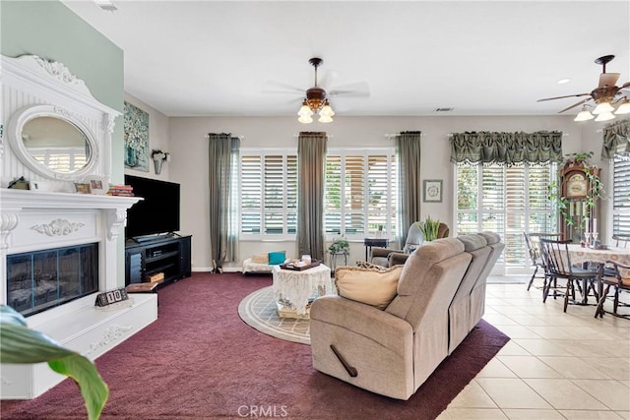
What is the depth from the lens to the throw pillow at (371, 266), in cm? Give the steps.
Edges: (355, 263), (386, 269)
Actual size across the view ~ 24.9 cm
Size in the image = sqrt((386 - 355)**2 + (269 - 263)**2) = 32 px
Focal length ~ 300 px
Distance from the camera = focal length * actual size / size in the image = 300 * 24.9 / 32 = 233.4 cm
